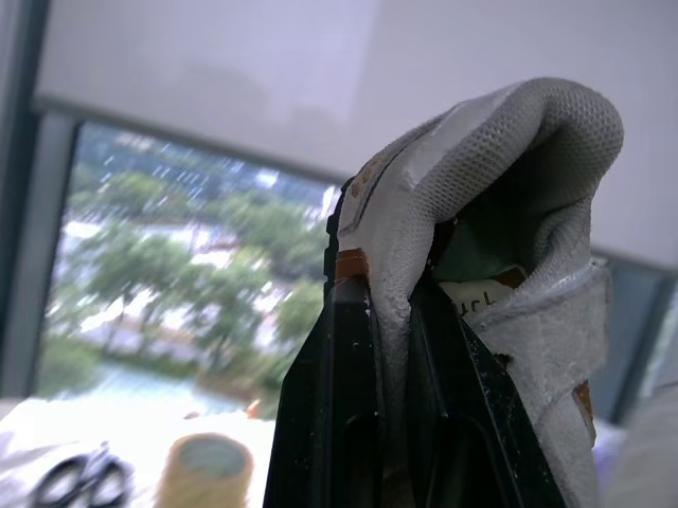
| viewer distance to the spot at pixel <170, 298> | 77.5 cm |
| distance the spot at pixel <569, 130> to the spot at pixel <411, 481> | 7.2 cm |
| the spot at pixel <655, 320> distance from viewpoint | 90.5 cm |
